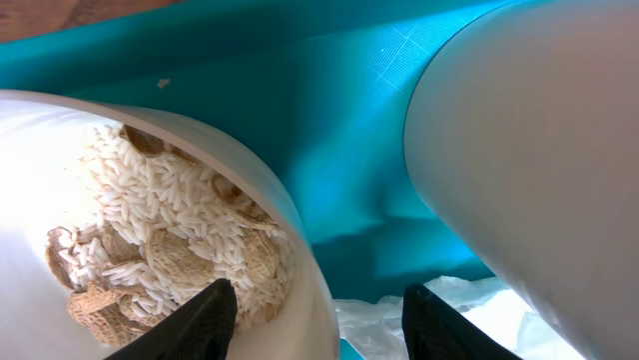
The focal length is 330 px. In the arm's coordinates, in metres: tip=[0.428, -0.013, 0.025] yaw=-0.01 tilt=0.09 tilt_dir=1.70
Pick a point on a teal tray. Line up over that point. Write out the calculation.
Teal tray: pixel (292, 71)
Where the gripper would land: (318, 246)
Error right in the image ≈ -0.008 m
Error up in the image ≈ 0.062 m
Image right, in the arm's axes = (cos(yaw), sin(yaw)) = (cos(-0.01), sin(-0.01)) = (1.000, -0.010)
Image up, in the arm's axes = (-sin(yaw), cos(yaw)) = (0.010, 1.000)
Move = error right * image right + error up * image up = -0.008 * (1.000, -0.010) + 0.062 * (0.010, 1.000) = (-0.007, 0.062) m
Target = tip + move = (0.428, -0.013) + (-0.007, 0.062) = (0.421, 0.049) m
Distance to move = sqrt((-0.007)^2 + 0.062^2) = 0.062 m
Lined up to begin with (within 0.02 m)? 0.062 >= 0.02, so no
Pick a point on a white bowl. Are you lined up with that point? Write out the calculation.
White bowl: pixel (25, 311)
Where the gripper would land: (318, 246)
Error right in the image ≈ -0.097 m
Error up in the image ≈ -0.014 m
Image right, in the arm's axes = (cos(yaw), sin(yaw)) = (cos(-0.01), sin(-0.01)) = (1.000, -0.010)
Image up, in the arm's axes = (-sin(yaw), cos(yaw)) = (0.010, 1.000)
Move = error right * image right + error up * image up = -0.097 * (1.000, -0.010) + (-0.014) * (0.010, 1.000) = (-0.097, -0.013) m
Target = tip + move = (0.428, -0.013) + (-0.097, -0.013) = (0.331, -0.026) m
Distance to move = sqrt((-0.097)^2 + (-0.013)^2) = 0.098 m
Lined up (within 0.02 m)? 0.098 >= 0.02, so no
